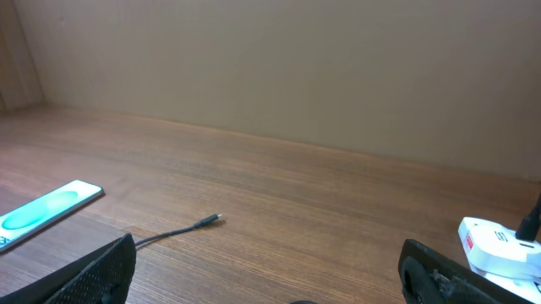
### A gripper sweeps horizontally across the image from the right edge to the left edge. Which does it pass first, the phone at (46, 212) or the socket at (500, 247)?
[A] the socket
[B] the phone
[A] the socket

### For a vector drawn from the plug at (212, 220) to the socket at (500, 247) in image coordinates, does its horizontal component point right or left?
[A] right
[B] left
[A] right

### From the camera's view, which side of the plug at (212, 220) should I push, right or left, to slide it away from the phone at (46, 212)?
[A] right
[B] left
[B] left

